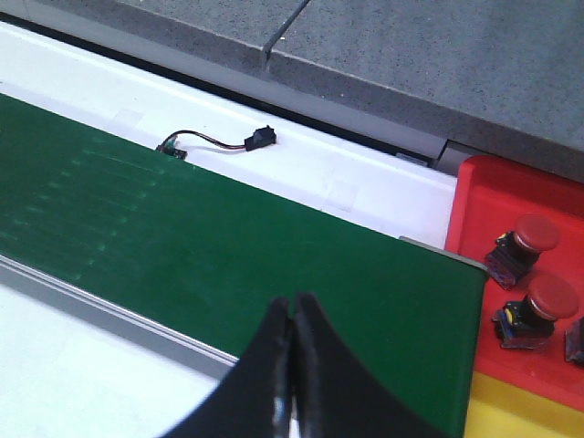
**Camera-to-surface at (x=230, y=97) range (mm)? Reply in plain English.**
Maybe 595 mm.

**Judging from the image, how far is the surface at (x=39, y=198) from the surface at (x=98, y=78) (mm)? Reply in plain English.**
About 265 mm.

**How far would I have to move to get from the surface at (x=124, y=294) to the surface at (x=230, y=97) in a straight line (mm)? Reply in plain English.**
I get 336 mm.

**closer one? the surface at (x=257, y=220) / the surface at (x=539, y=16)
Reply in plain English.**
That's the surface at (x=257, y=220).

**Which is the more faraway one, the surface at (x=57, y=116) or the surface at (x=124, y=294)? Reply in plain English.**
It would be the surface at (x=57, y=116).

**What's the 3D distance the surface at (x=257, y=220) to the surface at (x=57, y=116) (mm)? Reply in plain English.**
Close to 229 mm.

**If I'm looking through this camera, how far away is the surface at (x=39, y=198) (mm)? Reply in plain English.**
Somewhere near 384 mm.

